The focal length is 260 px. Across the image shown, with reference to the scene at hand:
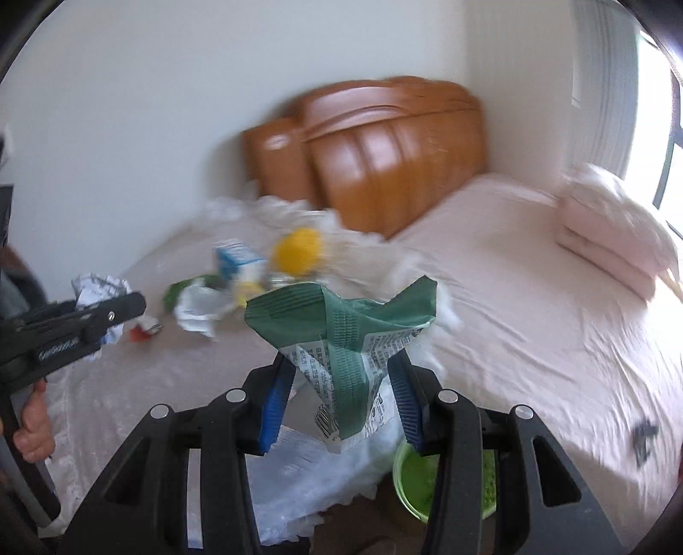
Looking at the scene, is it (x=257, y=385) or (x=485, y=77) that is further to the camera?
(x=485, y=77)

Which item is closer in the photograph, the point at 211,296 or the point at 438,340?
the point at 211,296

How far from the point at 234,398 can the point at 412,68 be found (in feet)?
4.273

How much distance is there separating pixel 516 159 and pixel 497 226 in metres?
0.750

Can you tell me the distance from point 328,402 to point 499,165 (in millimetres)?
1847

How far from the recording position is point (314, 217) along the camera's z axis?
1.667 ft

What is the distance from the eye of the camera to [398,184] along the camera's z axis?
0.872 m

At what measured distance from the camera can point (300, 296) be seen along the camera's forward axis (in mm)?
105

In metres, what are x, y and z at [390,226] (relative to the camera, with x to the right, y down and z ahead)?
(0.181, -0.198, 0.940)

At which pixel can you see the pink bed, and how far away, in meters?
(512, 299), 0.708 meters

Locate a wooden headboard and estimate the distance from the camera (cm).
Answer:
(384, 162), 79.8 cm

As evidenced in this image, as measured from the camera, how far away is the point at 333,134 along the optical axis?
67.7cm

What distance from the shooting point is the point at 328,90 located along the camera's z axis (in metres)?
0.623

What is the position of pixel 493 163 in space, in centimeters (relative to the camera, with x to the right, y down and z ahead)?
(101.3, -78.3, 141.1)

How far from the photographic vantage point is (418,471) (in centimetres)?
56.6

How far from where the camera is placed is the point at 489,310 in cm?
69.2

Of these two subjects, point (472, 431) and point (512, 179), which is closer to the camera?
point (472, 431)

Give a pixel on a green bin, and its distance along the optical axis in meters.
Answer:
[416, 482], 0.545 meters

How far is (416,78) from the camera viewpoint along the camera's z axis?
82.4cm

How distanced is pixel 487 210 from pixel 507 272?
17.21 inches
